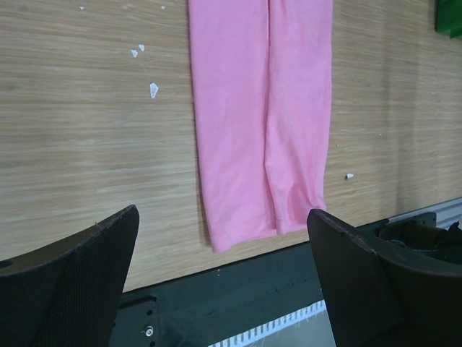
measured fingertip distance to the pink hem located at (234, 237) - 24 cm
